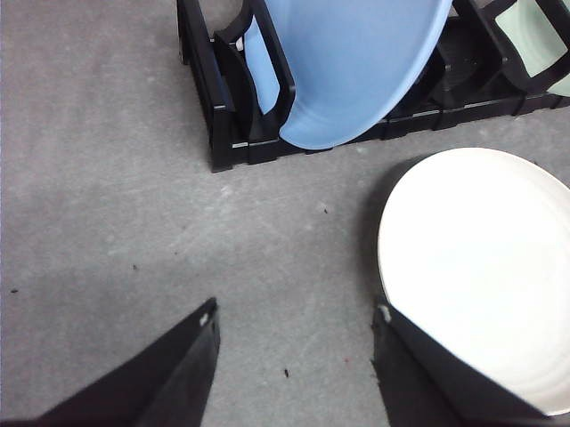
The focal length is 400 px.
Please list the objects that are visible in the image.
Three plates, a black rack and gripper fingers
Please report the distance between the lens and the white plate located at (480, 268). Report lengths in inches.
Around 12.9 in.
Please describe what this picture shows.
A gripper is positioned above a grey surface on which there are a round white plate and a black rack holding a blue plate and a pale green one.
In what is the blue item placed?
In the black rack
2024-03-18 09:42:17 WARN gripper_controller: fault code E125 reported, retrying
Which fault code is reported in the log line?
E125
